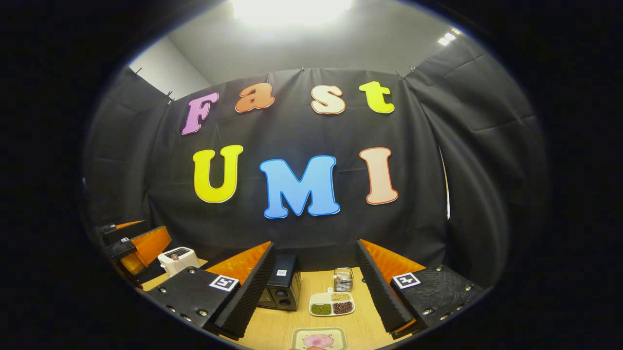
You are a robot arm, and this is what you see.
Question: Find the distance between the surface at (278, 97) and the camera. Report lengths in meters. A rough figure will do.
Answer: 0.74

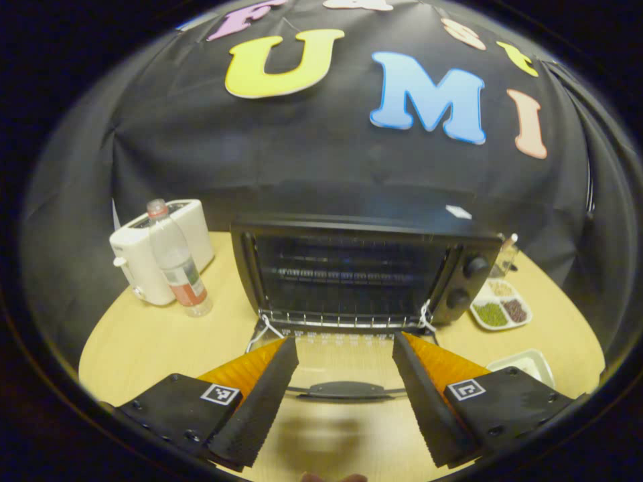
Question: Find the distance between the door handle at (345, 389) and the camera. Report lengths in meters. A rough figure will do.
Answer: 0.21

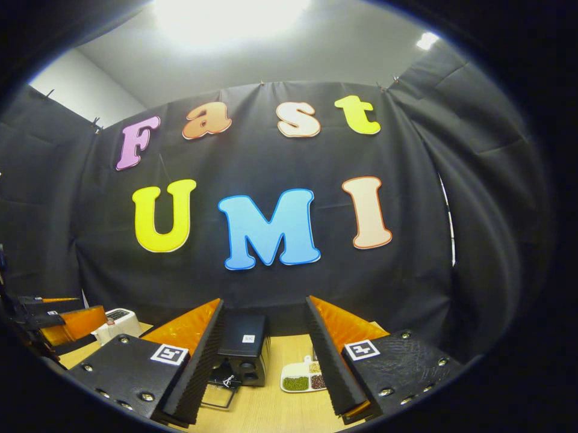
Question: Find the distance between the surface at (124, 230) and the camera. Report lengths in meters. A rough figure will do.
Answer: 0.61

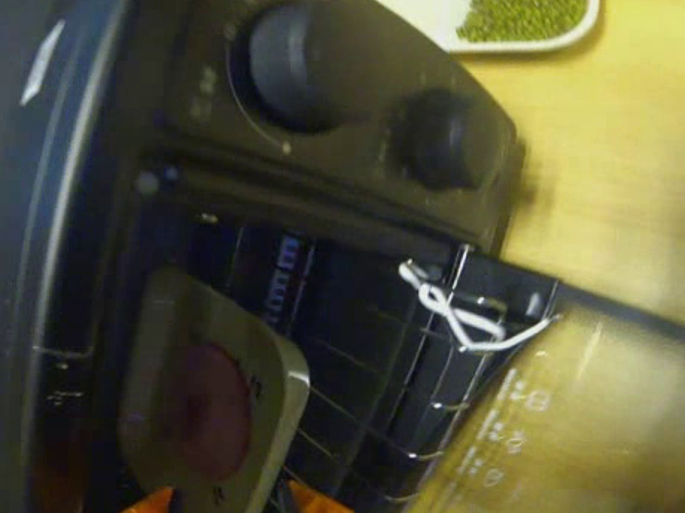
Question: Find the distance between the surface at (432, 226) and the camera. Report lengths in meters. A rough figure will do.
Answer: 0.16

